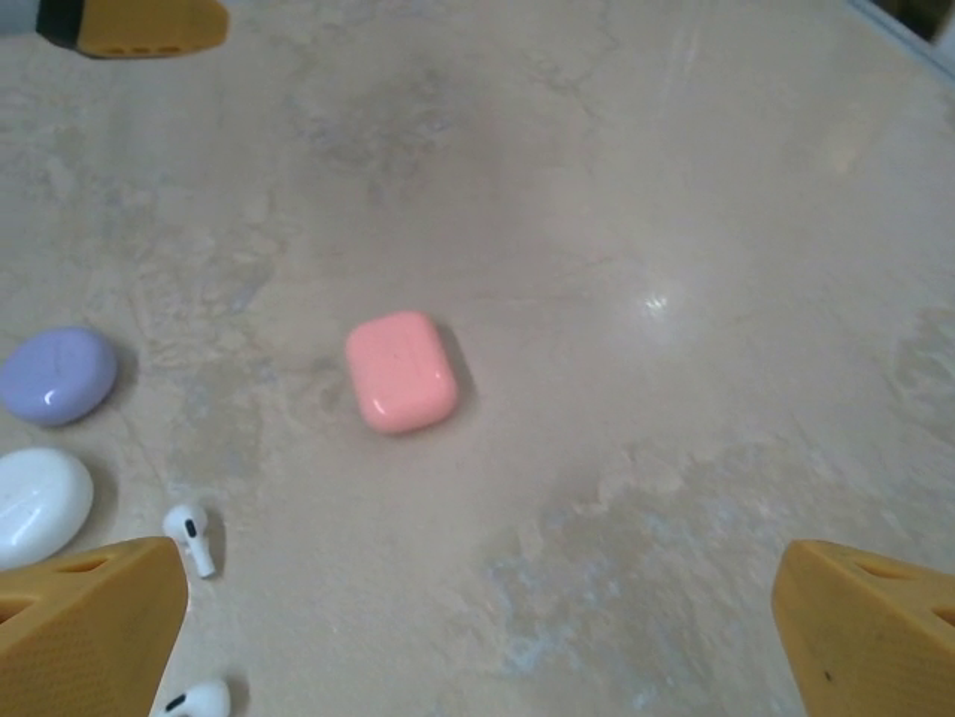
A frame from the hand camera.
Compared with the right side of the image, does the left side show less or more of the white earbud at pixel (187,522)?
more
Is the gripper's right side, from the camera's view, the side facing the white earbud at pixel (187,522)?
no
